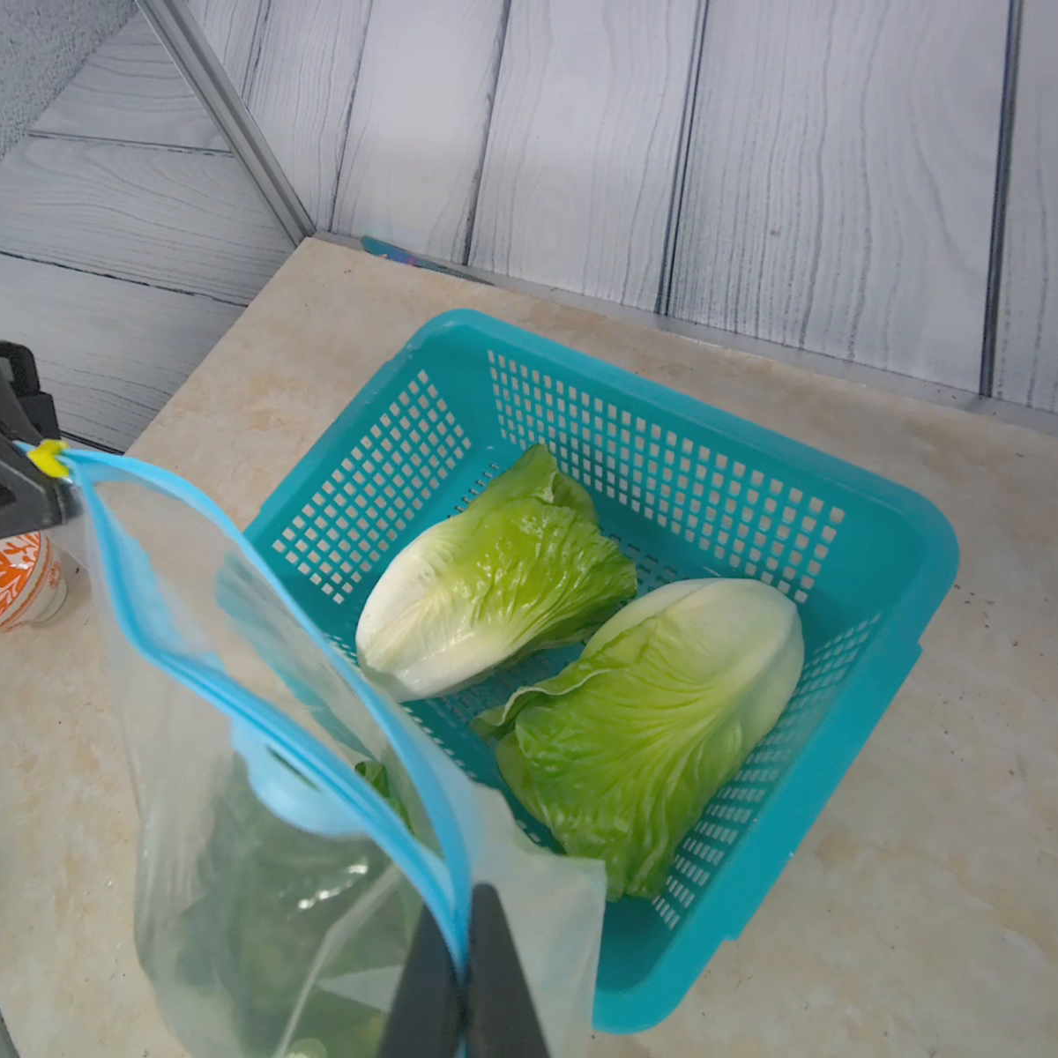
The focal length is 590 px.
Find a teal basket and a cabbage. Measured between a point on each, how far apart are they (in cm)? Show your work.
Teal basket: at (721, 497), depth ≈ 33.5 cm
Cabbage: at (628, 736), depth ≈ 26.0 cm
Difference across the image ≈ 12.8 cm
Depth difference = 33.5 − 26.0 = 7.5 cm
Distance = √(difference across the image² + depth difference²) = √(12.8² + 7.5²) = 14.8 cm
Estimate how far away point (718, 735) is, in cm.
26.2
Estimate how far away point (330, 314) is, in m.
0.644
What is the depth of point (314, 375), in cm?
61.0
